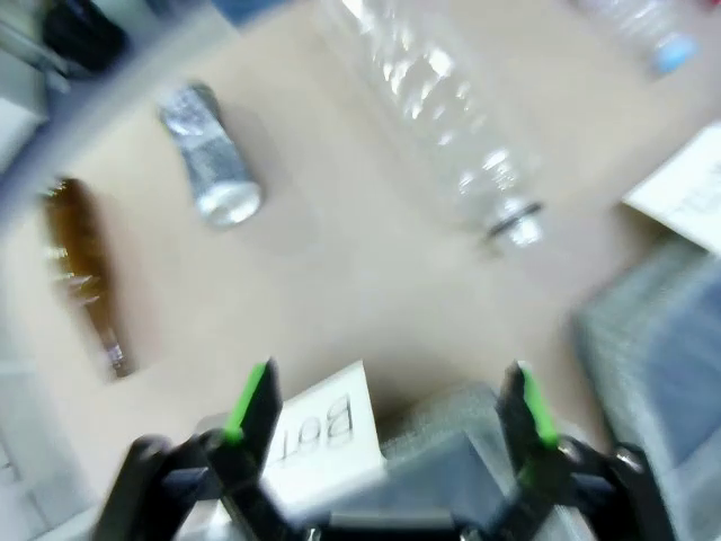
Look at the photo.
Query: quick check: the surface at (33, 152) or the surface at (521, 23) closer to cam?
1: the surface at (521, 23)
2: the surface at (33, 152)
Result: 1
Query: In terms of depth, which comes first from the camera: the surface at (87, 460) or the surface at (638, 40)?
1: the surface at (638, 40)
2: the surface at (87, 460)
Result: 1
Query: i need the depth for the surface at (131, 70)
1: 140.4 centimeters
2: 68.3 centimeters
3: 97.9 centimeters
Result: 1
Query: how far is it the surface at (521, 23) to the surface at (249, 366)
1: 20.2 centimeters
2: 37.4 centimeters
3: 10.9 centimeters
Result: 2
